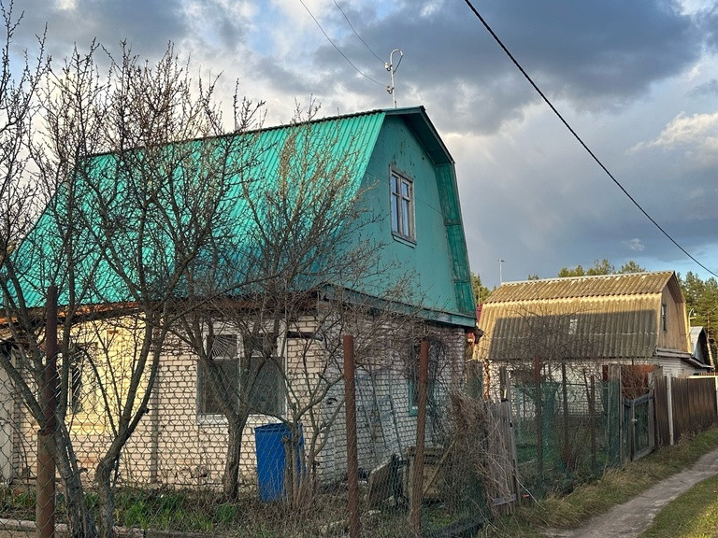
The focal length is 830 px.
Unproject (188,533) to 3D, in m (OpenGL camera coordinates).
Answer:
(-1.55, -2.42, -7.50)

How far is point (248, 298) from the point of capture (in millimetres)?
10223

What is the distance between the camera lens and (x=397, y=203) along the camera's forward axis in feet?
55.0

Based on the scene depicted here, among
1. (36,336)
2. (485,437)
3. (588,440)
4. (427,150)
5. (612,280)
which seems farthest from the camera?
(612,280)

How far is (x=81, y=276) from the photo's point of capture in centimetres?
827

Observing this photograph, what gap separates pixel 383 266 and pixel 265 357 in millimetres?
5438

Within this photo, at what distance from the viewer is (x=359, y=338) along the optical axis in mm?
10477

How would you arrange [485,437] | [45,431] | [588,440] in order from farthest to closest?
[588,440] > [485,437] > [45,431]

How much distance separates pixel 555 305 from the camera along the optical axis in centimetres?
3800

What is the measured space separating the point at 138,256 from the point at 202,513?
2.97 meters

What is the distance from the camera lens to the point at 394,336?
11111 millimetres

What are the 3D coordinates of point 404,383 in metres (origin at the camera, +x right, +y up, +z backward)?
(0.88, -2.23, -16.07)

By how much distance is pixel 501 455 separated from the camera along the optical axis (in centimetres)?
989

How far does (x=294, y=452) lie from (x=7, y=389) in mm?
6570

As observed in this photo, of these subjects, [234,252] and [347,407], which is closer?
[347,407]

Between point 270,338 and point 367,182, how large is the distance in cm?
532

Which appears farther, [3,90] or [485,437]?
[485,437]

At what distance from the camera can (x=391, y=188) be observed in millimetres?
16389

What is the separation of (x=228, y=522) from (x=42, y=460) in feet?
17.1

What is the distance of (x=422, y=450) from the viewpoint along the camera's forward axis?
7.64m

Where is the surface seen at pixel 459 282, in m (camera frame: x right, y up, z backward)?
(2.39, -0.33, -19.80)

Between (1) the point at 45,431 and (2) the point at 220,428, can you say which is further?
(2) the point at 220,428

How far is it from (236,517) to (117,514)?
1.52 m
